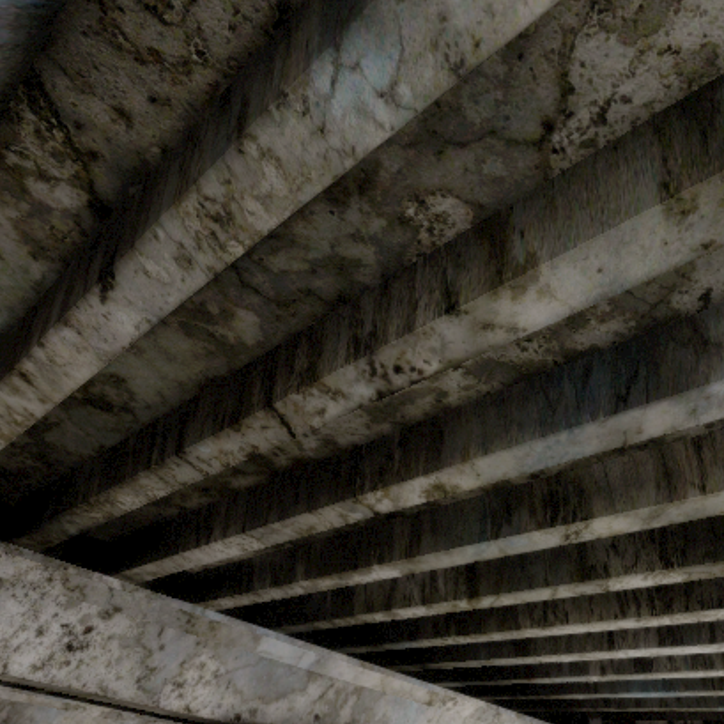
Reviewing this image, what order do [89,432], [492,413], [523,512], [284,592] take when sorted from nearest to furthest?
[492,413]
[523,512]
[89,432]
[284,592]

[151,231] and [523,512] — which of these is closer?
[151,231]

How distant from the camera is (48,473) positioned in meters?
2.77

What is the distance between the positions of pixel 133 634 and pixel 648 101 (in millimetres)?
2911

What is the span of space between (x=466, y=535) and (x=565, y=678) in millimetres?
2344

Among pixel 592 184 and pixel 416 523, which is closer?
pixel 592 184

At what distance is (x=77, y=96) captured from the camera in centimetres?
117

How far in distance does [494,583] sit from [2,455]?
87.9 inches

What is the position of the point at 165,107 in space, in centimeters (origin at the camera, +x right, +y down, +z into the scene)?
(-37, -50, 114)

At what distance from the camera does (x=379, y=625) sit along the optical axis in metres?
3.76

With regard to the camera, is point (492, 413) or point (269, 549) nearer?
point (492, 413)

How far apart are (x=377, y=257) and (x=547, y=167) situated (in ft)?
1.47

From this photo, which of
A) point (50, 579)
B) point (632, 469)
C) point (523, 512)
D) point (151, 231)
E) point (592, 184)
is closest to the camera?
point (592, 184)

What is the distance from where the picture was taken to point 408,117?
0.87 m

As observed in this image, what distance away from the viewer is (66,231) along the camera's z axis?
1.48 meters

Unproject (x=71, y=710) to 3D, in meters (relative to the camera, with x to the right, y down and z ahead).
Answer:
(-3.45, 4.24, 7.71)

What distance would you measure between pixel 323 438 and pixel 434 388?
54cm

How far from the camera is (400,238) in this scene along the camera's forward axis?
4.17 feet

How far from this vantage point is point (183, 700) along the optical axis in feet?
9.44

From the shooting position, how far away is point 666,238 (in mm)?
928

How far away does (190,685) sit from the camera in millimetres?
2894

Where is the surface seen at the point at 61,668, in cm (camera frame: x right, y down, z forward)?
(-122, 127, 262)

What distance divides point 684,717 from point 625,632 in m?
2.20
